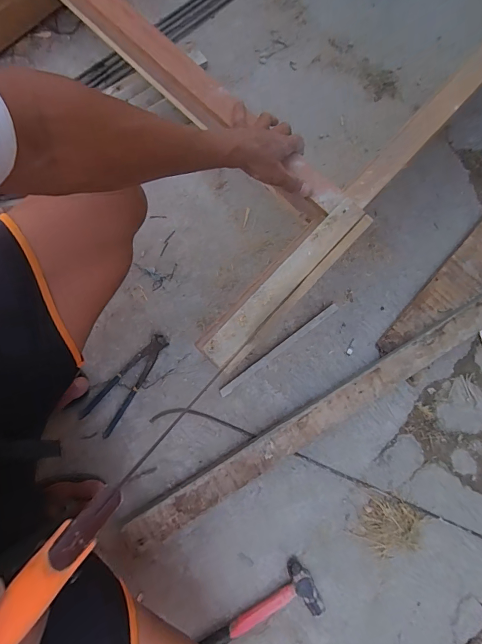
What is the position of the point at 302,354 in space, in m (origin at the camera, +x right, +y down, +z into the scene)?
(0.126, 0.067, 0.741)

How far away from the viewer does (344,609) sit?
0.66 meters

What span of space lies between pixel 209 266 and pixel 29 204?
14.71 inches

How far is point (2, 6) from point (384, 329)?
105.9 centimetres

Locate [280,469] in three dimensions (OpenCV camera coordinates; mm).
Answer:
(76, 283, 694)

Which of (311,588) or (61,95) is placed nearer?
(61,95)

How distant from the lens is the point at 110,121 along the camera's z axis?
0.30 m

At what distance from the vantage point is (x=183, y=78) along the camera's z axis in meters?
0.54

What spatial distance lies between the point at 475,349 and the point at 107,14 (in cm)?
88.8

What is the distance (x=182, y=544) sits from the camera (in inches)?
26.12

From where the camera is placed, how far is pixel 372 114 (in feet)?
2.76

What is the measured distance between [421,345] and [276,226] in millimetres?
383

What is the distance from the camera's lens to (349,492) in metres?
0.69

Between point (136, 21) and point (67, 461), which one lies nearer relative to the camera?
point (136, 21)

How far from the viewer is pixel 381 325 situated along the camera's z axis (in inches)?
29.57

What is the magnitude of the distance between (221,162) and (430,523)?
28.69 inches

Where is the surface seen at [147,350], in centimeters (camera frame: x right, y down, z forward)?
(-18.7, 5.8, 72.3)

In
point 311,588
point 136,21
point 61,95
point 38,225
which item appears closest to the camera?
point 61,95

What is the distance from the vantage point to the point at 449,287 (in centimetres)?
74.9

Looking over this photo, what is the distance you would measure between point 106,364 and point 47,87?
0.53 metres

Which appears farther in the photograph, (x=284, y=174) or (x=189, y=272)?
(x=189, y=272)

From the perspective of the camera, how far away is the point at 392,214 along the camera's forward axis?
2.611ft

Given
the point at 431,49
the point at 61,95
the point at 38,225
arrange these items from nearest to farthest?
the point at 61,95, the point at 38,225, the point at 431,49
